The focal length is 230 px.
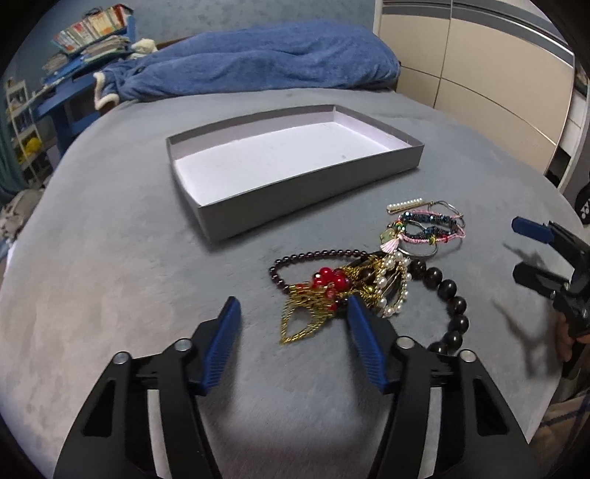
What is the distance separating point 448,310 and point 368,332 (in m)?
0.092

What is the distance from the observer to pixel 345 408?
0.092 m

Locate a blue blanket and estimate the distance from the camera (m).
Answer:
(250, 66), 0.707 m

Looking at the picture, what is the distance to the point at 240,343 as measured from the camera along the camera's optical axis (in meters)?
0.116

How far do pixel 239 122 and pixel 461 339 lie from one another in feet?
1.151

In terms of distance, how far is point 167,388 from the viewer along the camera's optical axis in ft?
0.171

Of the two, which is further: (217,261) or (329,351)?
(217,261)

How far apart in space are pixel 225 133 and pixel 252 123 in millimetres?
44

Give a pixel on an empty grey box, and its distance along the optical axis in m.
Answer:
[307, 187], 0.180 m

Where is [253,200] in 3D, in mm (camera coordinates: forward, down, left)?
(157, -30, 29)

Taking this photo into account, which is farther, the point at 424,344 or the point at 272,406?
the point at 424,344

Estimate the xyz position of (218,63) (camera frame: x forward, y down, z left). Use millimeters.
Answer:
(678, -742, 317)

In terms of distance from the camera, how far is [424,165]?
0.293m

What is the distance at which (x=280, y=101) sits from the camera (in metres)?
0.510

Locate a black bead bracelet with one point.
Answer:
[451,306]

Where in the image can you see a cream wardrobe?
(479, 74)

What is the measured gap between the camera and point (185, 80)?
66.2cm

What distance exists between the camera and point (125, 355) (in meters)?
0.062

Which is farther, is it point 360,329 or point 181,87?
point 181,87

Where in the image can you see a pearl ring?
[396,283]

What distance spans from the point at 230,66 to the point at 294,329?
98.7 cm

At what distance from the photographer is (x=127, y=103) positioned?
56.1 centimetres
